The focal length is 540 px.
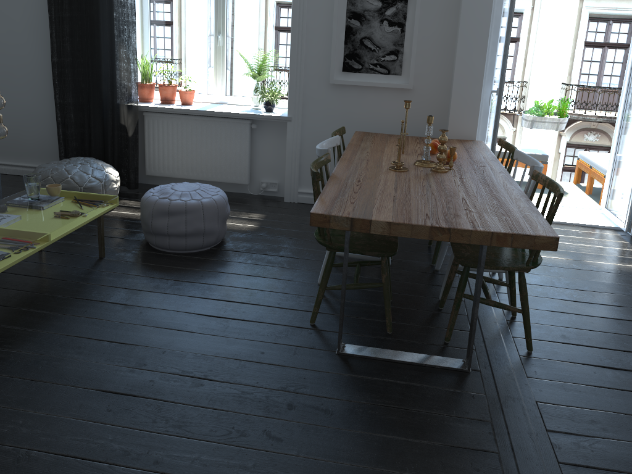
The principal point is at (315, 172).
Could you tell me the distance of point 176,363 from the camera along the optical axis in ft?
7.94

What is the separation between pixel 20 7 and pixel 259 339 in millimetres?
3983

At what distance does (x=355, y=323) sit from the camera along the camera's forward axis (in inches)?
112

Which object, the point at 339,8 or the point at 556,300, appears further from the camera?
the point at 339,8

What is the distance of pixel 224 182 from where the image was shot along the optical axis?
497 centimetres

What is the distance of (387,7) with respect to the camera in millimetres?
4376

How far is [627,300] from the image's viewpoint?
3.28 m

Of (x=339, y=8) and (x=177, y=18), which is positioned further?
(x=177, y=18)

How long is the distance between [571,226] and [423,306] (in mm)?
2199

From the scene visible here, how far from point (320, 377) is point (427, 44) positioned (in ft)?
9.61

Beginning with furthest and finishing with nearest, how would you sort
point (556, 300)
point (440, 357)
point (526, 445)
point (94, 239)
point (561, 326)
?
point (94, 239)
point (556, 300)
point (561, 326)
point (440, 357)
point (526, 445)

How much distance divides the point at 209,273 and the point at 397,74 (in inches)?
88.8

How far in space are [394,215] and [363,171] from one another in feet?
2.49

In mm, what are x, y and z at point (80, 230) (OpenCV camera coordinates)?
(-1700, 421, 3924)

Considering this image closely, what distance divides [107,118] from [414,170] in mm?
2942

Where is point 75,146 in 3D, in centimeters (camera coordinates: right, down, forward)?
(-218, -23, 493)

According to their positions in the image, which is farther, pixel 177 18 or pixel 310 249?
pixel 177 18

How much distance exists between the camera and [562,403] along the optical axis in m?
2.29

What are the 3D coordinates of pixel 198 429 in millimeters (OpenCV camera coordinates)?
(-439, 960, 2029)

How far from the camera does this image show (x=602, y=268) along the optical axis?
12.3ft

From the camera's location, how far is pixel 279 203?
4797 mm

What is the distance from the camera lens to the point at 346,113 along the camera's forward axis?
4626mm

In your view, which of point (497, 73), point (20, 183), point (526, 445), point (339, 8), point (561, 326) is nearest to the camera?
point (526, 445)
